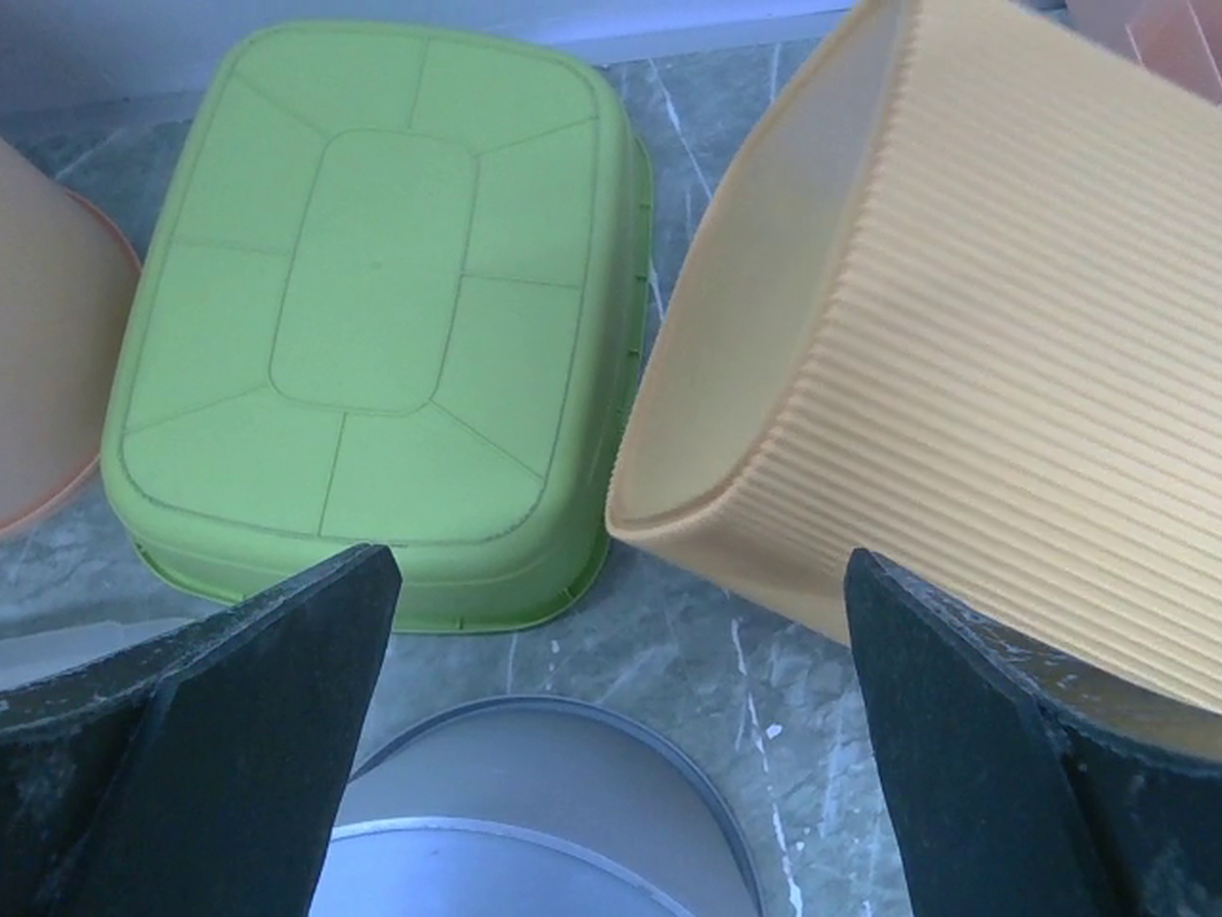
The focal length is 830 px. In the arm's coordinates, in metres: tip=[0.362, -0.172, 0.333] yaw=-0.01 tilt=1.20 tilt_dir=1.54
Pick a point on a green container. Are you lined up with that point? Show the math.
Green container: at (375, 386)
Where the gripper would land if it went straight down: (606, 676)
Gap right in the image ~ -0.119 m
Gap up in the image ~ 0.134 m
Image right, in the arm's axes = (cos(yaw), sin(yaw)) = (cos(-0.01), sin(-0.01)) = (1.000, -0.010)
Image up, in the arm's axes = (-sin(yaw), cos(yaw)) = (0.010, 1.000)
Move = gap right * image right + gap up * image up = -0.119 * (1.000, -0.010) + 0.134 * (0.010, 1.000) = (-0.118, 0.135) m
New position = tip + move = (0.362, -0.172) + (-0.118, 0.135) = (0.244, -0.037) m
Distance to move = sqrt((-0.118)**2 + 0.135**2) = 0.179 m
Lined up (within 0.02 m)? 0.179 >= 0.02, so no
